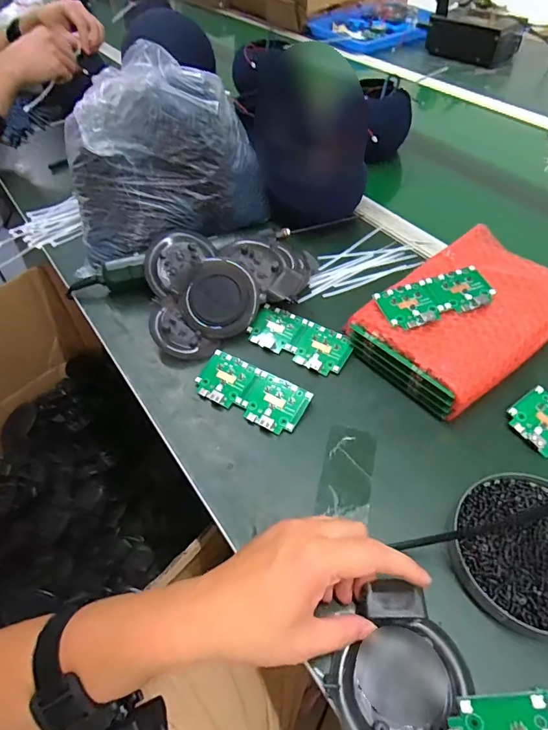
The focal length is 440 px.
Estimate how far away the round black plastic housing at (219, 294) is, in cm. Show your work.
Opposite edges: (219, 257), (219, 340)
Real size ≈ 9.3 cm
Size in pixels = 340 − 257 = 83 px
Depth = focal length × real size ÷ size in pixels = 440 × 9.3 ÷ 83 = 49.3 cm
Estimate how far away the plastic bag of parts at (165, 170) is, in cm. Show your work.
Opposite edges: (141, 40), (197, 233)
Real size ≈ 24.6 cm
Size in pixels = √((197 − 141)² + (233 − 40)²) = 201 px
Depth = focal length × real size ÷ size in pixels = 440 × 24.6 ÷ 201 = 53.9 cm
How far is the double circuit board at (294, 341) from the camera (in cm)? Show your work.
Opposite edges: (253, 321), (346, 362)
Real size ≈ 11.2 cm
Size in pixels = √((346 − 253)² + (362 − 321)²) = 102 px
Depth = focal length × real size ÷ size in pixels = 440 × 11.2 ÷ 102 = 48.3 cm
